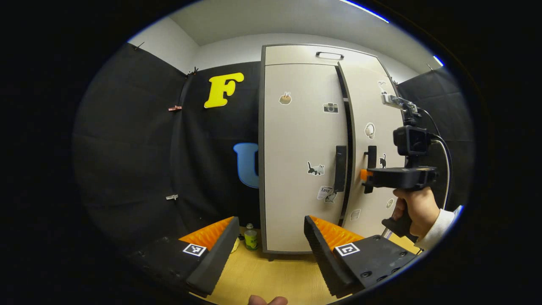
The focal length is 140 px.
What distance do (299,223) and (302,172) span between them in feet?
0.682

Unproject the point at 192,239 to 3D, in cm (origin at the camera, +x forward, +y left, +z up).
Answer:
(7.8, 6.5, -8.0)

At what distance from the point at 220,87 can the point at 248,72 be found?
9.56 inches

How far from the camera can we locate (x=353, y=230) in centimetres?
35.2

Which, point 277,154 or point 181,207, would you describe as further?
point 181,207

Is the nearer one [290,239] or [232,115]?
[290,239]

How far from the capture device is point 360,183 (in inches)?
13.34

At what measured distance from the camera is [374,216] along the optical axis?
0.339 m

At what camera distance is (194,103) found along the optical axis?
2.779 ft

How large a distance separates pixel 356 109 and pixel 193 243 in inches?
19.13

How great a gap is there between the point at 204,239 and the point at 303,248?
50.1cm

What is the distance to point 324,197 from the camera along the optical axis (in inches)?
15.10

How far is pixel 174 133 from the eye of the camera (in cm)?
81.1

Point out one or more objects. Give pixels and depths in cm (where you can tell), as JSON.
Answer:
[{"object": "wooden floor", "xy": [271, 275]}, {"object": "small green can", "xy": [251, 239], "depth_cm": 54.8}, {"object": "shoe cabinet", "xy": [305, 148], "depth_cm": 38.5}]

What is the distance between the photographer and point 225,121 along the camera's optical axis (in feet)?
2.740

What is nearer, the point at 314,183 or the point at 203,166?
the point at 314,183

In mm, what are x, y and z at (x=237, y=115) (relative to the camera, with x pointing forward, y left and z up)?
(827, 210, 293)

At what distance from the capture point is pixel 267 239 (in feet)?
1.390
